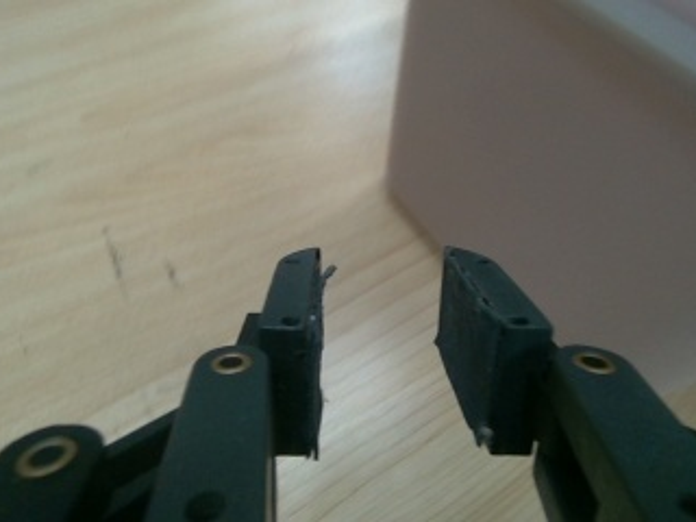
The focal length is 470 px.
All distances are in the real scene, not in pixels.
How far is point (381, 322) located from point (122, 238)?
0.12 m

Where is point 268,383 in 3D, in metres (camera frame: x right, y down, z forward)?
(-0.012, 0.018, 0.068)

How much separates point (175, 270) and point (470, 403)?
15.6cm

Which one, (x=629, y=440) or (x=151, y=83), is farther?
(x=151, y=83)

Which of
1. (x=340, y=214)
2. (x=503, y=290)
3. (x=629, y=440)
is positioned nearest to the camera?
(x=629, y=440)

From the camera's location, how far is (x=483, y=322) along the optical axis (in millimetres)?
80

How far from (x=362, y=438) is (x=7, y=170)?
0.22 metres

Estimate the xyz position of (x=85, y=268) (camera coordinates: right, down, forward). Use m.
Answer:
(-0.116, 0.003, 0.204)

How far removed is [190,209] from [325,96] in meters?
0.10

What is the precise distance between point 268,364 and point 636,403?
0.166ft

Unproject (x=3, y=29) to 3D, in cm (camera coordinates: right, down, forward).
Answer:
(-21.9, -14.7, 29.1)

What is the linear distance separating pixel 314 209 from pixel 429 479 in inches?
4.99

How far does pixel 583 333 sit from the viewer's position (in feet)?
0.55

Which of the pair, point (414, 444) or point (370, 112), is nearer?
point (414, 444)

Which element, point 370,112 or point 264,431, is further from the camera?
point 370,112

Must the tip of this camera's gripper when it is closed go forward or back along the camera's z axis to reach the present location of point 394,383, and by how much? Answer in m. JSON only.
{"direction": "forward", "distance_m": 0.071}

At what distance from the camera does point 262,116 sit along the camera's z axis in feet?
0.85

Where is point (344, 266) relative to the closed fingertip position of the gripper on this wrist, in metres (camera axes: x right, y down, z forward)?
(-0.008, -0.005, 0.098)

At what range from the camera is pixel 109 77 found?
272 mm

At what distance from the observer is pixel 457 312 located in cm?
9.4

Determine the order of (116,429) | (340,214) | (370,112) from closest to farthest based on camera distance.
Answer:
(116,429), (340,214), (370,112)

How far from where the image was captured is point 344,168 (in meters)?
0.24

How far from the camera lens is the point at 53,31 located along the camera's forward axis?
11.51 inches

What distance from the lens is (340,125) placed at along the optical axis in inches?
10.20

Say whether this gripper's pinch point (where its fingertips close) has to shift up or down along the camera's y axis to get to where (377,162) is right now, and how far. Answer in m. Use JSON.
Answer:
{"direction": "up", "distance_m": 0.059}

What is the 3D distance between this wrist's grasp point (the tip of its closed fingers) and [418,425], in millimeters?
85

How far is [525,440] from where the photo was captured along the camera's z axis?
80 mm
